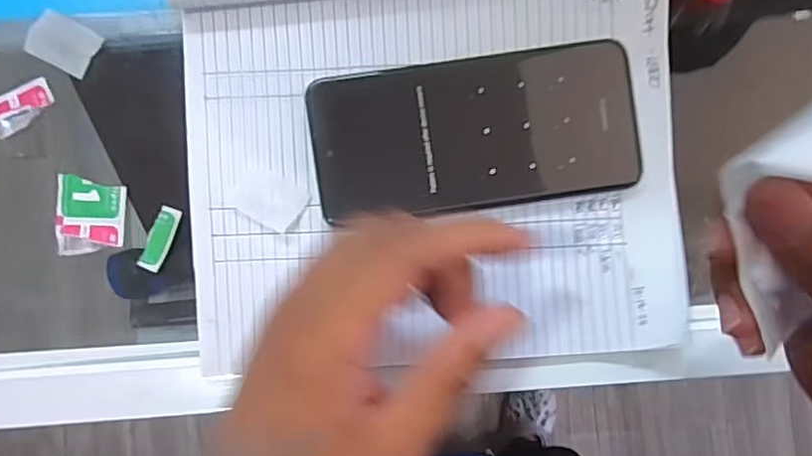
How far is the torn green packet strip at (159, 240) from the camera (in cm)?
30.7
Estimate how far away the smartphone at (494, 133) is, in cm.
29.9
